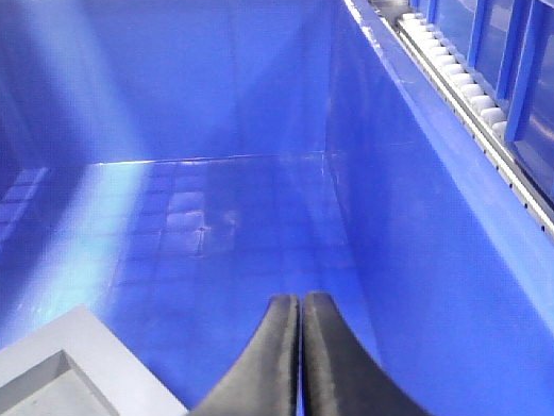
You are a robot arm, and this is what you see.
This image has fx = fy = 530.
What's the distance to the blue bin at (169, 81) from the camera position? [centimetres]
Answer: 49.9 cm
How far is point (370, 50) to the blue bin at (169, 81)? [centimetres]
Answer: 23.2 cm
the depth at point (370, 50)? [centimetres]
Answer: 33.3 cm
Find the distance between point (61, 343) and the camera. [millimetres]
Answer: 245 mm
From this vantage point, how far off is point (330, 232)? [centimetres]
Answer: 43.8 cm
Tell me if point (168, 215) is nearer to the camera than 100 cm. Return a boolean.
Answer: True
